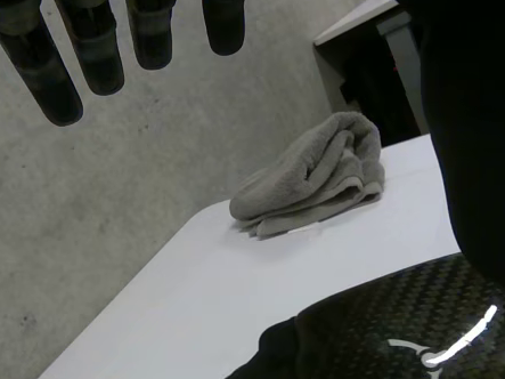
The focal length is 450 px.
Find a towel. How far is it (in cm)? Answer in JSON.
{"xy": [331, 171], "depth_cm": 60.4}
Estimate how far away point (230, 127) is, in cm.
115.5
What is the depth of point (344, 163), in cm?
61.2
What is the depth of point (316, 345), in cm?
15.9
